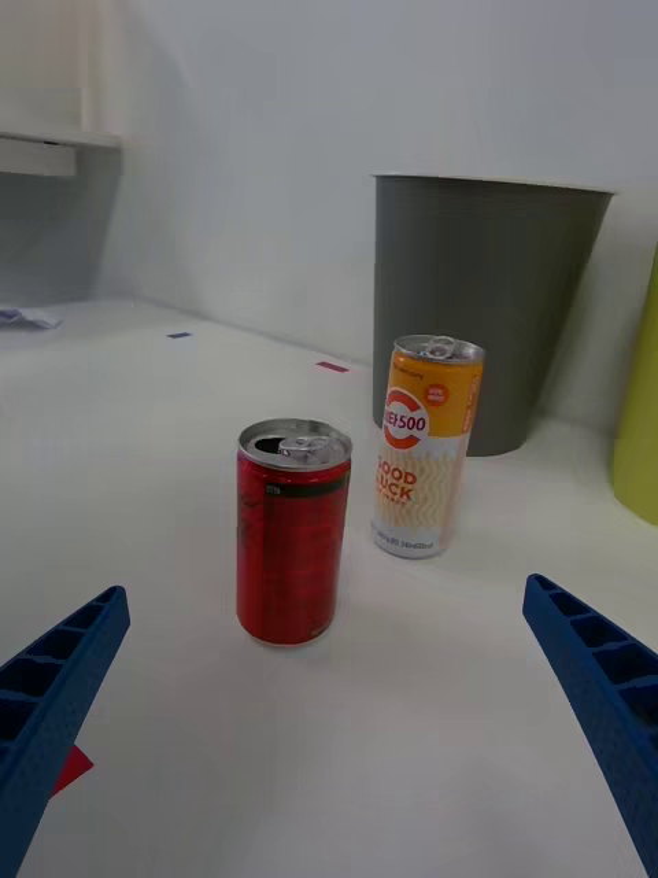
Looking at the picture, what's the actual width of the red can at [291, 531] in centimetres?
4.9 centimeters.
I want the one farther from the camera, the red can at [291, 531] or the orange-and-white can at [427, 445].
The orange-and-white can.
Figure out the length of the red can at [291, 531]. Give it in centimetres.
11.3 centimeters.
What's the 3D distance the orange-and-white can at [427, 445] to the red can at [291, 531] in centimetres?
10.9 centimeters.
